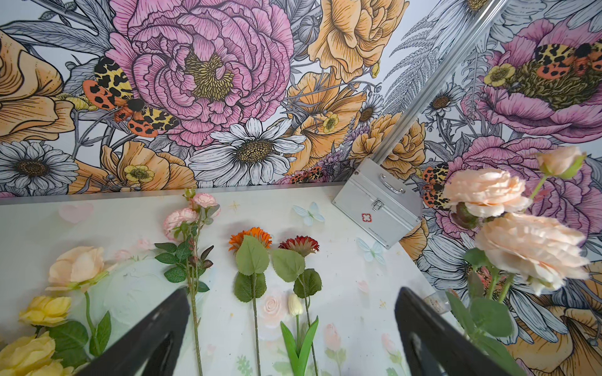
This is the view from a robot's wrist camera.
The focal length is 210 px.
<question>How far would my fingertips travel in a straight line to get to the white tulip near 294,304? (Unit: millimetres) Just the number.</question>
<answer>416</answer>
